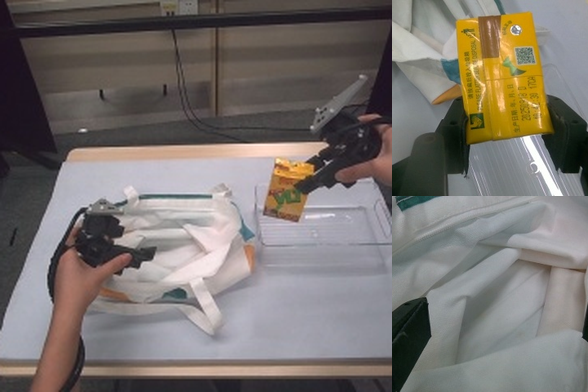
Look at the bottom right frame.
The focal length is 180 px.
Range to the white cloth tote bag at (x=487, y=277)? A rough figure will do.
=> About 6 inches.
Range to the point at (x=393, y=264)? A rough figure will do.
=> About 5 inches.
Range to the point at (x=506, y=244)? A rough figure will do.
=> About 8 inches.
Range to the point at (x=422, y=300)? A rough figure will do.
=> About 3 inches.
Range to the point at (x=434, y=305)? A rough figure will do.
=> About 5 inches.
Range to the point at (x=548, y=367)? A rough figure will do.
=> About 5 inches.
